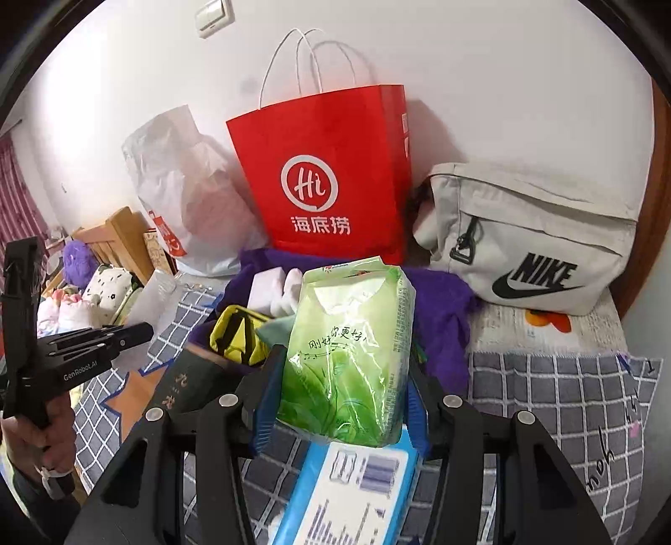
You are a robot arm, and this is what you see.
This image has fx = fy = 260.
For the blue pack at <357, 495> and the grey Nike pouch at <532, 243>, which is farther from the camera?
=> It would be the grey Nike pouch.
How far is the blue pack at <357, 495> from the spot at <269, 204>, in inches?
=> Around 15.1 in, point to point.
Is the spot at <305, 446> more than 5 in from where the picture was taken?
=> yep
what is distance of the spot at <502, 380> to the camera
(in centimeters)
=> The depth is 23.6 cm.
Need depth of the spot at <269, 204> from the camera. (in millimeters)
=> Close to 376 mm.
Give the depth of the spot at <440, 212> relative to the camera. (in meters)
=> Roughly 0.304 m.
